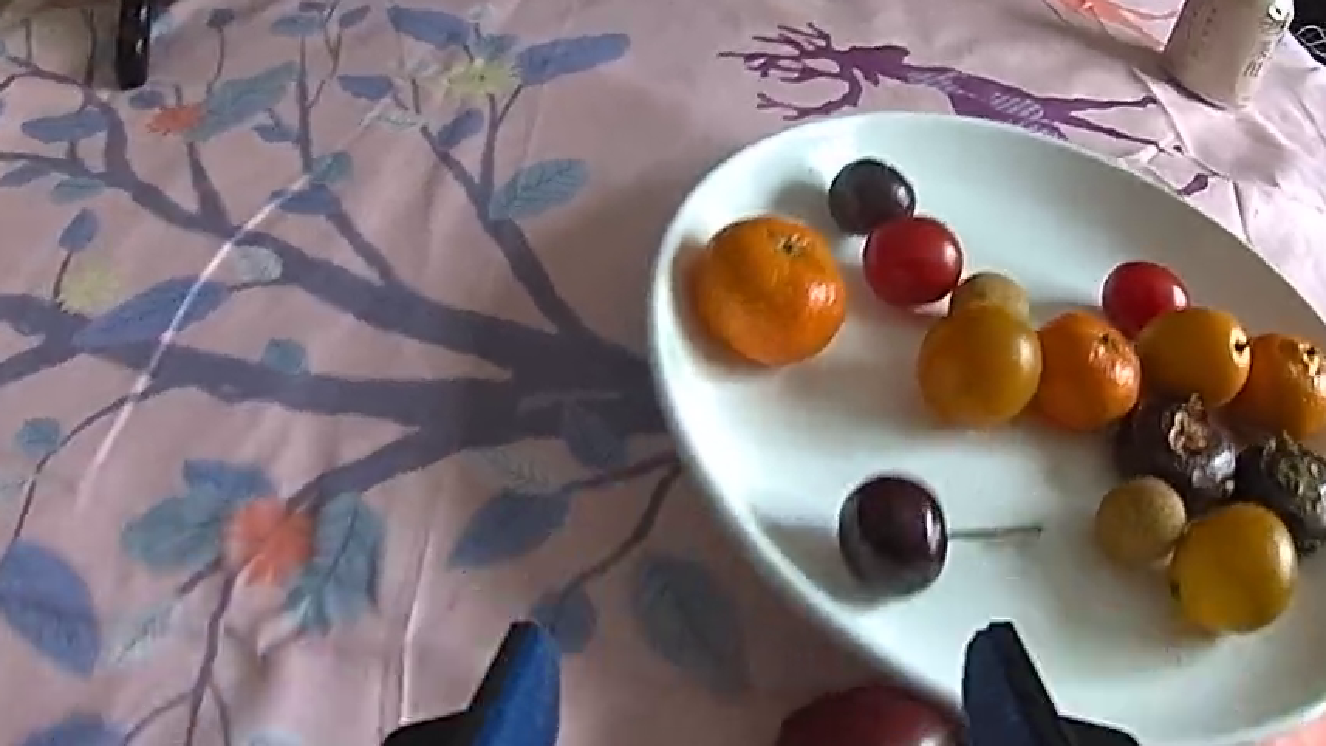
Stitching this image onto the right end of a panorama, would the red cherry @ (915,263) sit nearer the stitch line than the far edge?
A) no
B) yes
A) no
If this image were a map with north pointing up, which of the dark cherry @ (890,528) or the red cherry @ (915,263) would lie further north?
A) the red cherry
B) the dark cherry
A) the red cherry
